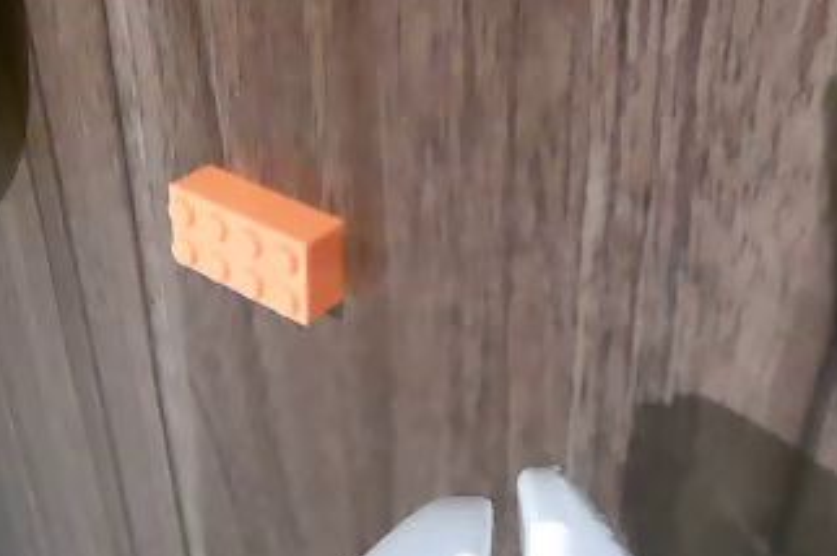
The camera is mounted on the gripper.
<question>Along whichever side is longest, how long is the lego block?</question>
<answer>The real-world length of the lego block comes to approximately 36 millimeters.</answer>
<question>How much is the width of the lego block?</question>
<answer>A grasp on the lego block requires a jaw opening of about 20 millimeters.</answer>
